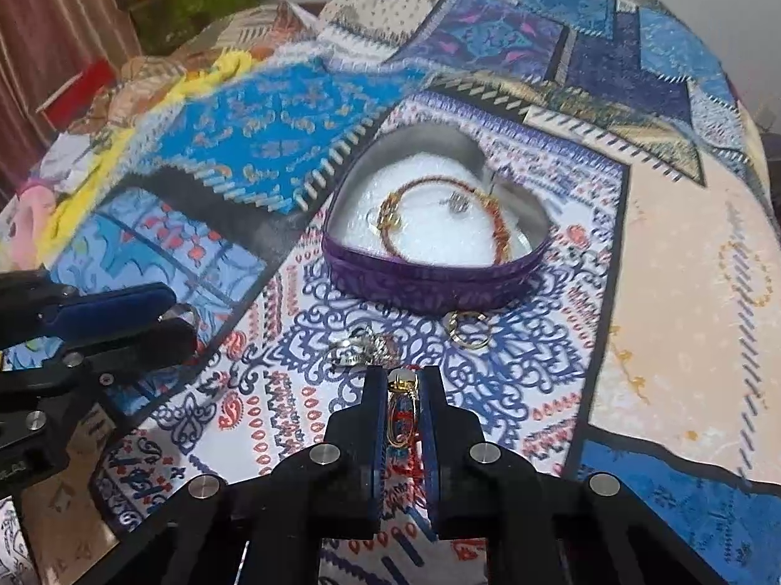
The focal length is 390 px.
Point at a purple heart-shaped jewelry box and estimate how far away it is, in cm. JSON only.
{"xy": [413, 286], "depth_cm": 15.8}
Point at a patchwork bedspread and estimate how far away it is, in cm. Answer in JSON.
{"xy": [656, 356], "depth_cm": 15.6}
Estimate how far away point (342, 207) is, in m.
0.17
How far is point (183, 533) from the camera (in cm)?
5.1
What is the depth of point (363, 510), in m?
0.07
